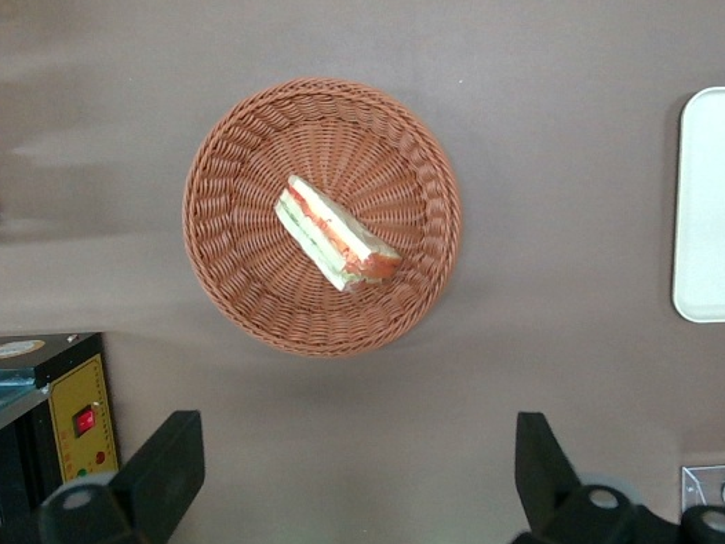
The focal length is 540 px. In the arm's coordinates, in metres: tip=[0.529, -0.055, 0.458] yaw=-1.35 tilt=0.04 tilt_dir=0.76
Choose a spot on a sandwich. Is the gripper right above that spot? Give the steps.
Sandwich: at (335, 234)
Going straight down, the gripper lands at: (399, 245)
Offset right in the picture ≈ -0.060 m
Offset up in the picture ≈ 0.022 m
Picture right, in the arm's axes = (cos(yaw), sin(yaw)) = (cos(-1.35), sin(-1.35)) = (0.219, -0.976)
Picture up, in the arm's axes = (-sin(yaw), cos(yaw)) = (0.976, 0.219)
Move = offset right × picture right + offset up × picture up = -0.060 × (0.219, -0.976) + 0.022 × (0.976, 0.219) = (0.008, 0.063) m
Goal = tip + move = (0.529, -0.055) + (0.008, 0.063) = (0.537, 0.008) m
Length of the move = √(0.008² + 0.063²) = 0.064 m
Lined up (within 0.02 m)? 0.064 ≥ 0.02, so no
